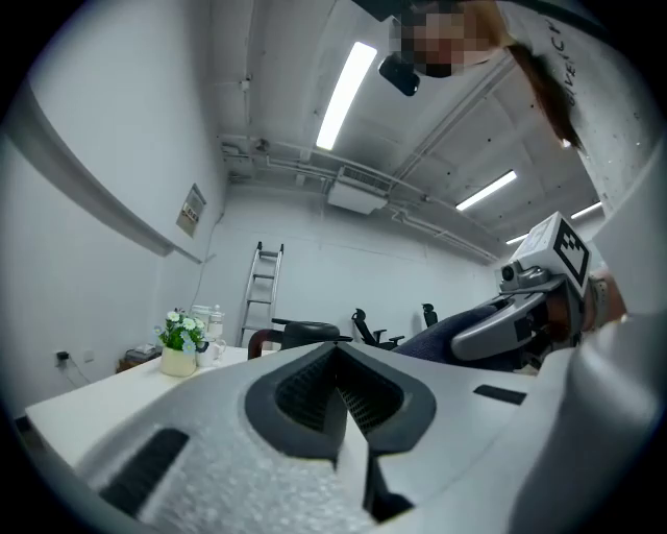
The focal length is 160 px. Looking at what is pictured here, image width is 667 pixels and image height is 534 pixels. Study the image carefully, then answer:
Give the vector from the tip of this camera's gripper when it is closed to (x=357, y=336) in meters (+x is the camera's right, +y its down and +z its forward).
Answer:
(0.381, 1.092, 2.333)

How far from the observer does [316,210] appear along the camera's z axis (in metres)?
2.838

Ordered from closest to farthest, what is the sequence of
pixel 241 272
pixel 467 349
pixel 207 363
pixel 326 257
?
pixel 467 349 → pixel 207 363 → pixel 241 272 → pixel 326 257

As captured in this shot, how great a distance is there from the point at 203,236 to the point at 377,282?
2929 mm

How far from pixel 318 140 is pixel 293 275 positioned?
1909 mm

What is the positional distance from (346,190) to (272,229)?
1.383 meters

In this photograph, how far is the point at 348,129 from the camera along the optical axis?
1.876m

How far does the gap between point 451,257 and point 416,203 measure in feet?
6.558

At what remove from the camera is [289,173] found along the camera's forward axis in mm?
2569

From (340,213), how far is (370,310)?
6.250 feet

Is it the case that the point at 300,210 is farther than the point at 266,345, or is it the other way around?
the point at 300,210

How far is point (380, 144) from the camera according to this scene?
2054 millimetres

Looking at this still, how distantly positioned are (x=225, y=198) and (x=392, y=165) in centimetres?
300.0

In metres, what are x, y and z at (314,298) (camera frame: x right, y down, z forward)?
(-0.309, 0.499, 2.391)

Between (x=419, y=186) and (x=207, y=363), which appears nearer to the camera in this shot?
(x=207, y=363)

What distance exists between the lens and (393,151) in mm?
2140

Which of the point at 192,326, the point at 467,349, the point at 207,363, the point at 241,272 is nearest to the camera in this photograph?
the point at 467,349

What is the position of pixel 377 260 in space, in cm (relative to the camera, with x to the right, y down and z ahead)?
(83.4, -12.3, 295.1)

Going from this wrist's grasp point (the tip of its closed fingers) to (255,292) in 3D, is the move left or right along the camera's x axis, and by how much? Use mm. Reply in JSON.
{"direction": "left", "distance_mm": 1147}

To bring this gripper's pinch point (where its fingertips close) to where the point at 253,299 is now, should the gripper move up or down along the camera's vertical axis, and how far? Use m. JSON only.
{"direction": "down", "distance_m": 0.400}

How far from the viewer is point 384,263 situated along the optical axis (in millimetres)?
2979

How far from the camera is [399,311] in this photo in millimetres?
2806

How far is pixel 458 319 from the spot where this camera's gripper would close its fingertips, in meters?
0.109

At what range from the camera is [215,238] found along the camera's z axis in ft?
6.974

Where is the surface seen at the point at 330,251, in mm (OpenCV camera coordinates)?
(-58, -255, 2697)

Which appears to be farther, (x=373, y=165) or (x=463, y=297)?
(x=463, y=297)

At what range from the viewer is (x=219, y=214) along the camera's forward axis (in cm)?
223.6
